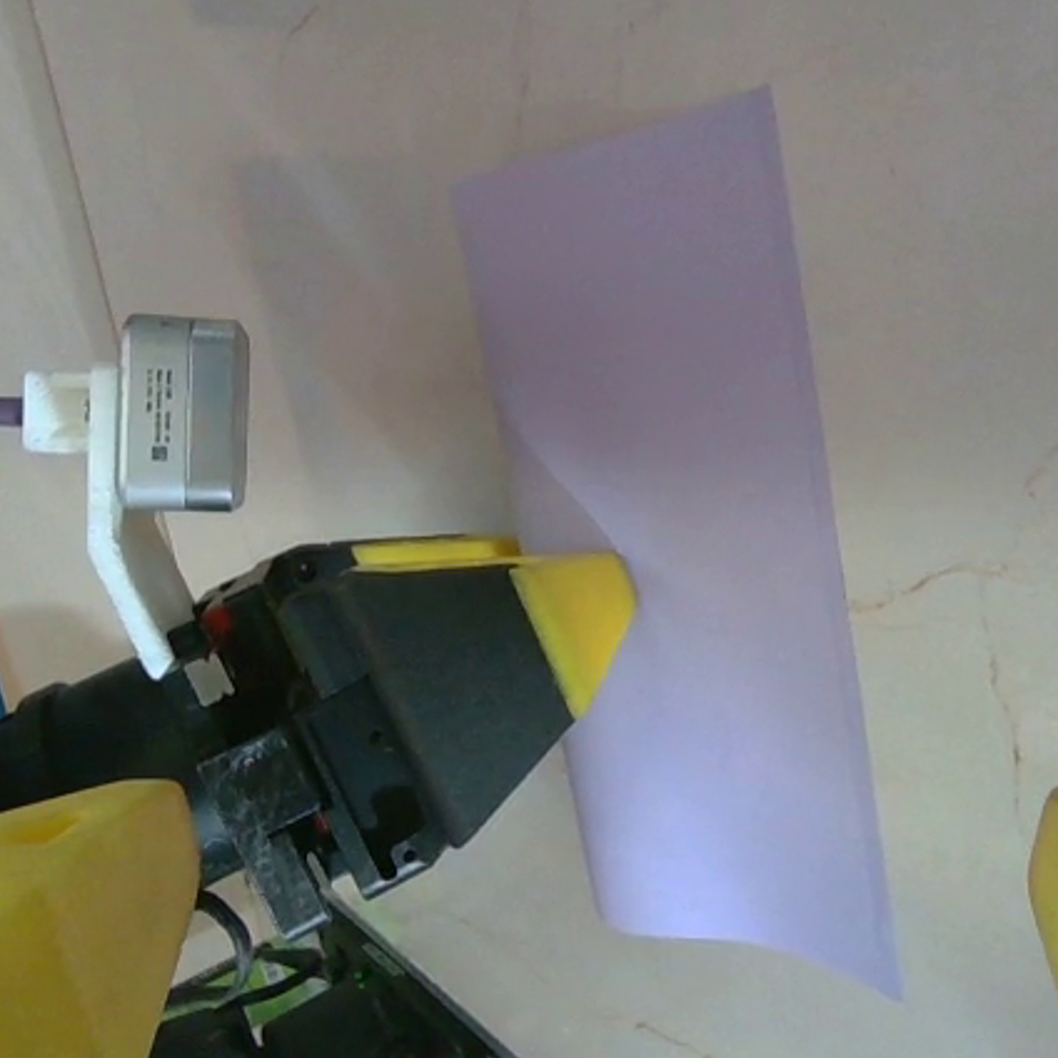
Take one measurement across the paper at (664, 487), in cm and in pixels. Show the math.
Physical span ≈ 20.5 cm
Edges: (612, 141), (732, 938)
Span in the image = √((732 − 612)² + (938 − 141)²) = 806 px
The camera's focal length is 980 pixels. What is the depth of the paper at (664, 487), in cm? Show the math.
Depth = focal length × physical span ÷ span in the image = 980 × 20.5 ÷ 806 = 24.9 cm
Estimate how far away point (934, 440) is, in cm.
17.4
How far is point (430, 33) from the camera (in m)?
0.275
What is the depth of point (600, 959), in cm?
32.5
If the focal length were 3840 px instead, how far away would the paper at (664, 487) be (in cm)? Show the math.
Depth = focal length × physical span ÷ span in the image = 3840 × 20.5 ÷ 806 = 97.7 cm
